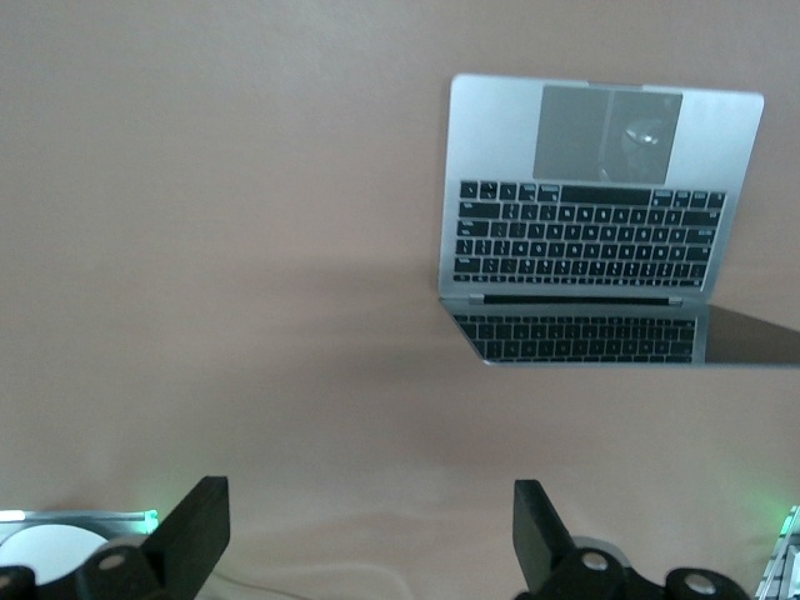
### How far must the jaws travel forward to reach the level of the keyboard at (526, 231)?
12.9 in from the fingertips.

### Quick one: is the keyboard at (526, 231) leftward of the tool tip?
no

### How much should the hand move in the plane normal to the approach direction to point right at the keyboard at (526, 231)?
Move the gripper 5.2 in right and 4.2 in up.

